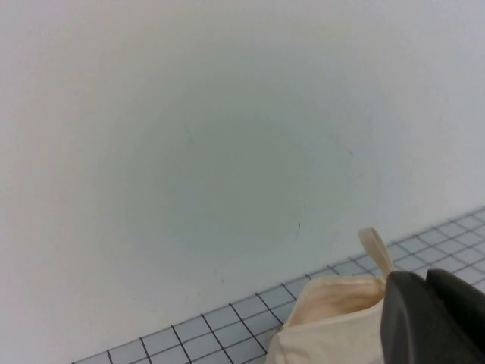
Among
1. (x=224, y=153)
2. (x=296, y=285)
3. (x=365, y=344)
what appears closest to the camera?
(x=365, y=344)

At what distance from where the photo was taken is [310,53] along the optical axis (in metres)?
0.651

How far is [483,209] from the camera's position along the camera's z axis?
0.946 metres

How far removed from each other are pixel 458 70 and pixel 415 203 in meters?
0.245

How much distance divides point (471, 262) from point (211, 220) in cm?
45.9

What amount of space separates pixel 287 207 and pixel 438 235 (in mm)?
339

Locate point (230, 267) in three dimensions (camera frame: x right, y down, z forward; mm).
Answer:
(-14, 125, 721)

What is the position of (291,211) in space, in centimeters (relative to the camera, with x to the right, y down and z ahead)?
(8.3, 3.8, 73.5)

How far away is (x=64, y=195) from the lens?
0.567 m

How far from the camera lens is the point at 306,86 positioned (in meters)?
0.667

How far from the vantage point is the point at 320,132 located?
706mm

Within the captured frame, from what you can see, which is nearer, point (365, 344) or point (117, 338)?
point (365, 344)

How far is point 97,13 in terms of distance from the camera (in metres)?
0.516

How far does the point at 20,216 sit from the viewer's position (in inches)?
21.75

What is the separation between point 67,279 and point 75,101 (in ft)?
0.773

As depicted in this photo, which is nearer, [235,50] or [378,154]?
[235,50]

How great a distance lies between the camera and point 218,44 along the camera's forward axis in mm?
588

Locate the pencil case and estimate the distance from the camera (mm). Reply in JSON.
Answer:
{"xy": [333, 322], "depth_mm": 519}
